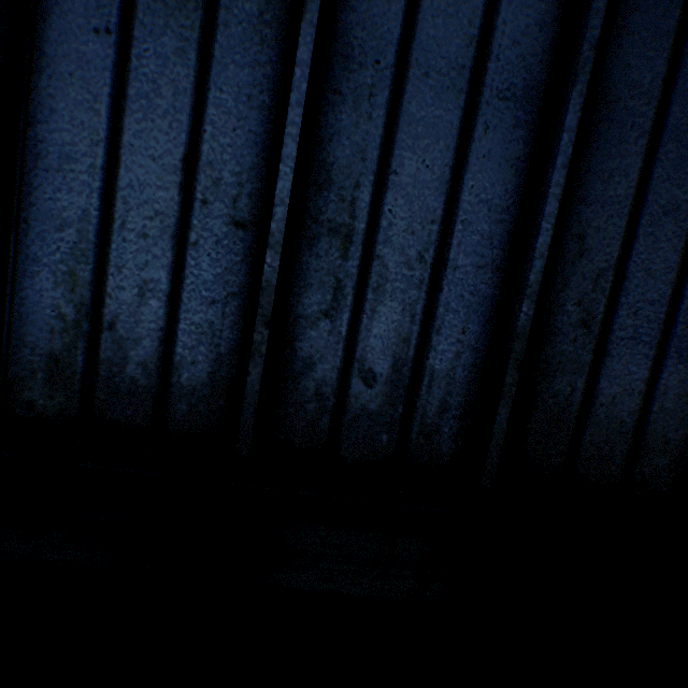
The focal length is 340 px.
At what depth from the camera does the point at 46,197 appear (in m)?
1.79

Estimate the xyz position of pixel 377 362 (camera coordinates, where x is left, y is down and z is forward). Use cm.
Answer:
(-20, 11, 202)

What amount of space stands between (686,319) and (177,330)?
3.06 metres

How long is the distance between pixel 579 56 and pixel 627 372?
1.80 m

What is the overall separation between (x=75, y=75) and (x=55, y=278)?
1.02 m

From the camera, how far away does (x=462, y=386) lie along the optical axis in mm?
2076

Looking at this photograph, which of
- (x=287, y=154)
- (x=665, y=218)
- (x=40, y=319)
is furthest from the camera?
(x=665, y=218)

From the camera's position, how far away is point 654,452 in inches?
87.7

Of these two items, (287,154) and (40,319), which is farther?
(40,319)

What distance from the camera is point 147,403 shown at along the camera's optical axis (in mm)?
1948

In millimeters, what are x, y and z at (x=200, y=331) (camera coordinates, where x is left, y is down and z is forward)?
(802, -69, 1923)

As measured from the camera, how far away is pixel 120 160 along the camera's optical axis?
1791mm

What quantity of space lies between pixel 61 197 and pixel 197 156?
73 centimetres

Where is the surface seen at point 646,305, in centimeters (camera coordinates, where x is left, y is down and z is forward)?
(-185, -23, 211)

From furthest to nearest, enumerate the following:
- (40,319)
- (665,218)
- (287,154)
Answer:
(665,218) > (40,319) > (287,154)

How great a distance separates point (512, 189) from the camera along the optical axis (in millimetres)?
1961

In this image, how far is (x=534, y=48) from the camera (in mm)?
1880

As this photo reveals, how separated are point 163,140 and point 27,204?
0.78 metres

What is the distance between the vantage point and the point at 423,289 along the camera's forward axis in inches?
78.4

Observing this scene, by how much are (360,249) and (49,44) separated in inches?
72.3

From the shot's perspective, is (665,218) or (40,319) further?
(665,218)

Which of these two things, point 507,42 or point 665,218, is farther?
point 665,218

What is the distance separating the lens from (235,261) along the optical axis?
6.21 feet
